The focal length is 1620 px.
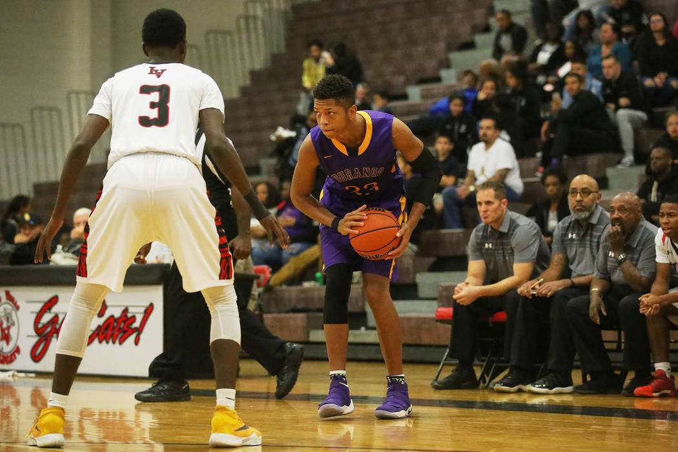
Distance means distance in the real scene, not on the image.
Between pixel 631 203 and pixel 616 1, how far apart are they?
31.8 ft

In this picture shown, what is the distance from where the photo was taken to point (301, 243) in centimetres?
1844

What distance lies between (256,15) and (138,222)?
25.4 metres

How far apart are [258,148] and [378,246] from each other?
18.3 m

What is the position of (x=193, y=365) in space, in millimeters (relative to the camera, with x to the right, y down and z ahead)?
(-1051, 1005, 11675)

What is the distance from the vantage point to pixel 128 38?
31213 millimetres

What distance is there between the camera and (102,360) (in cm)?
1238

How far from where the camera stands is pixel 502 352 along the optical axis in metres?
11.0

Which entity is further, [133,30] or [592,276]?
[133,30]

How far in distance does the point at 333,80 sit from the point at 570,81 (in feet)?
30.9

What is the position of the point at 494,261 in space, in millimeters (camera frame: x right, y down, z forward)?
(1068, 241, 11071)

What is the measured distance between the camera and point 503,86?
19737 mm

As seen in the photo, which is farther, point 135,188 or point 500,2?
point 500,2

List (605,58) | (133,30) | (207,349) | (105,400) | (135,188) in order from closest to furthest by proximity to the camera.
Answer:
(135,188), (105,400), (207,349), (605,58), (133,30)

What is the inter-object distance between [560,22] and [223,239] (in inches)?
588

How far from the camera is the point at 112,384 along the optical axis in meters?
11.4

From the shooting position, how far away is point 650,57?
17.8 meters

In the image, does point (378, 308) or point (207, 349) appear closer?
point (378, 308)

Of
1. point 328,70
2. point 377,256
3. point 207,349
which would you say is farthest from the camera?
point 328,70

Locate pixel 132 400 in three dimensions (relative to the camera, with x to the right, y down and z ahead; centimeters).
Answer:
(-121, 102, 947)

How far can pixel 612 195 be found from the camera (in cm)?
1564

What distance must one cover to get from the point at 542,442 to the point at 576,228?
4865mm

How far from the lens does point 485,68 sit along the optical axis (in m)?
19.6
